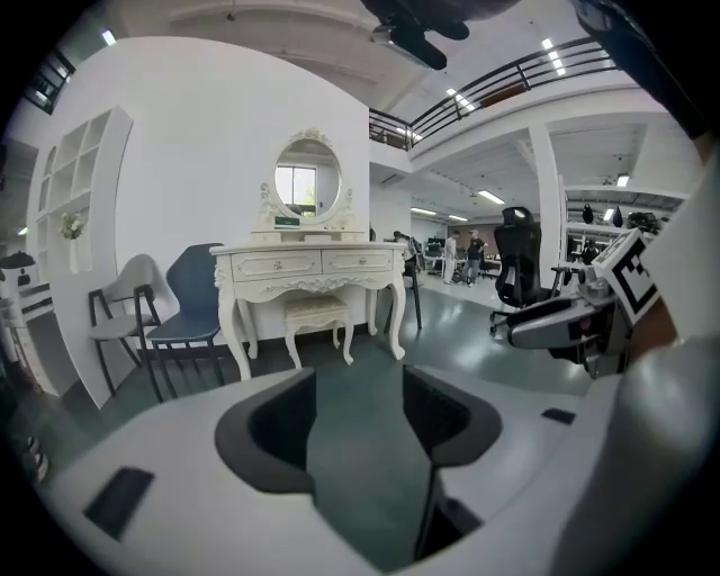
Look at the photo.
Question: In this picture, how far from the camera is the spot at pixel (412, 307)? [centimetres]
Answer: I'd estimate 216.4 cm.

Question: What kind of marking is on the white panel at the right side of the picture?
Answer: A black-and-white square marker pattern

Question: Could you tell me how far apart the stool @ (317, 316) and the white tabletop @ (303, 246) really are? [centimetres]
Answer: Close to 37.8 cm.

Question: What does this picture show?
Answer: A wide fisheye view from a gripper shows an ornate white dressing table with a mirror and stool against a white wall in a large indoor space, with chairs and people nearby.

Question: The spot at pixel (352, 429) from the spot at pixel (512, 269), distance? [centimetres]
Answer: About 170.8 cm, straight-line.

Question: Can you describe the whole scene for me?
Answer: A gripper with black-padded jaws points towards a carved white dressing table with an oval mirror, with two chairs and a white shelf unit to its left. To the right, a black office chair stands on a shiny dark green floor, and a few people are in the brighter area further back. An upper level with a dark railing runs overhead.

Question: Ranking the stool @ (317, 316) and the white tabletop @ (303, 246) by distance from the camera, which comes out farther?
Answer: the stool

